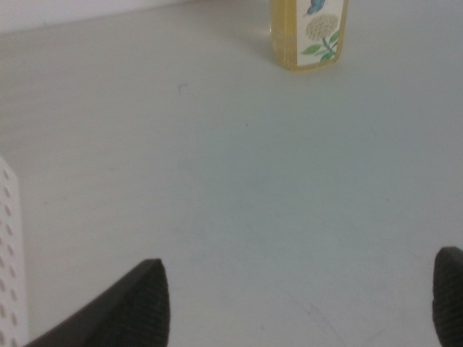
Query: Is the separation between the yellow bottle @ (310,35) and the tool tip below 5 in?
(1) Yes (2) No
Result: 2
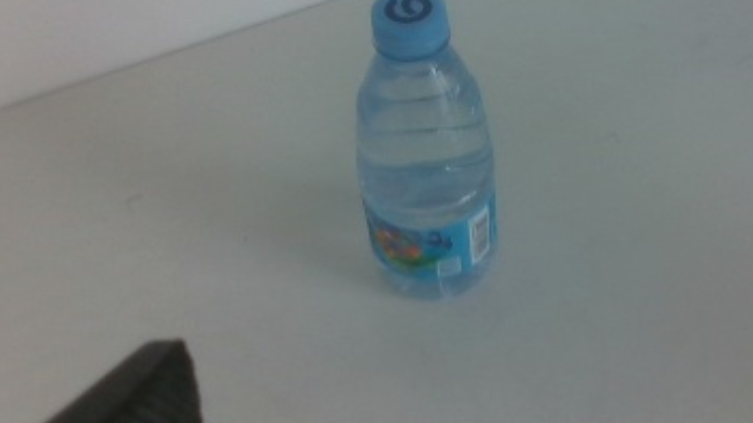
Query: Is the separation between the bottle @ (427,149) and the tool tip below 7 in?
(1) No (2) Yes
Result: 1
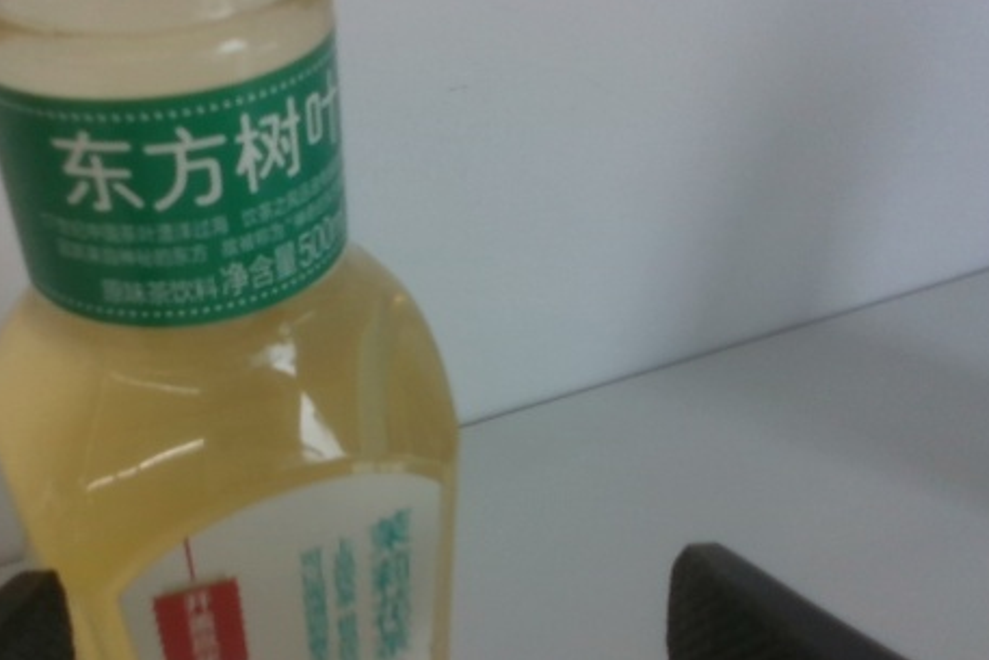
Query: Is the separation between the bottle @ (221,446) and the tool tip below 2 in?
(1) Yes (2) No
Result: 2
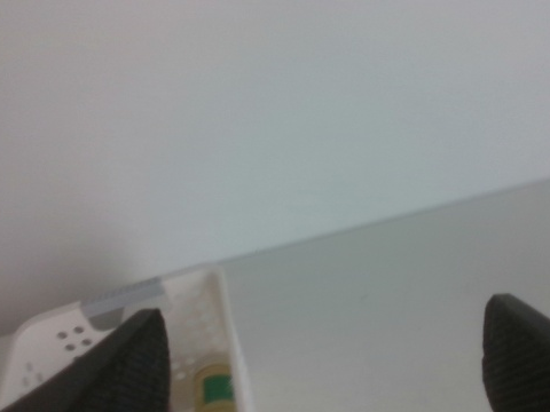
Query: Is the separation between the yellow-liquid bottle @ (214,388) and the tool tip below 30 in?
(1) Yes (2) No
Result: 1
